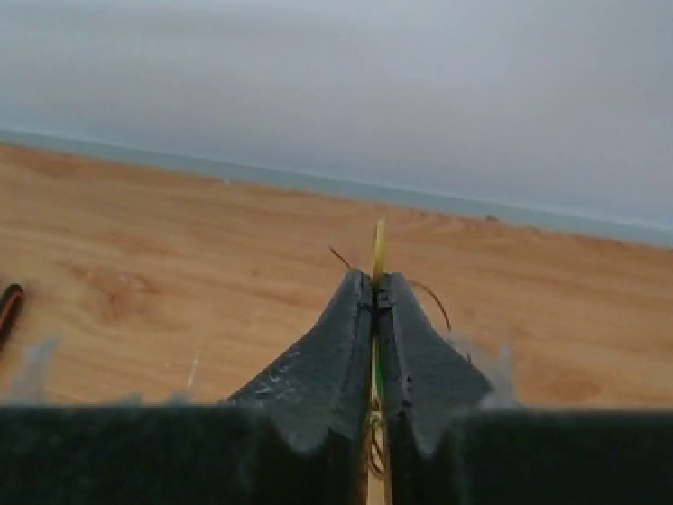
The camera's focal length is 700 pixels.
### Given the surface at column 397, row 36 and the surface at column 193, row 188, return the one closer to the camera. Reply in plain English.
Looks like the surface at column 397, row 36.

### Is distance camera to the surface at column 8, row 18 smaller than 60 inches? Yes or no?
yes

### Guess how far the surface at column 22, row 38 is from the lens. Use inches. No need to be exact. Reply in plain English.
Looks like 28 inches.

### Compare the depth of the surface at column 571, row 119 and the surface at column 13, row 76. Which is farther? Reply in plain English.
The surface at column 13, row 76 is farther.

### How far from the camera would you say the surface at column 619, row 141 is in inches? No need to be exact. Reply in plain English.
It's about 21 inches away.

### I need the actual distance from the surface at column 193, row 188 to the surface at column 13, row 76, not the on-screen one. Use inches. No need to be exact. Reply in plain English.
Looks like 9 inches.

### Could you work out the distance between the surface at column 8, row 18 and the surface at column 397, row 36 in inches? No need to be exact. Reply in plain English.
Around 16 inches, point to point.

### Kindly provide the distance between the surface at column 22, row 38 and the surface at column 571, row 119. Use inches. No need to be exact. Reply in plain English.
Roughly 21 inches in a straight line.

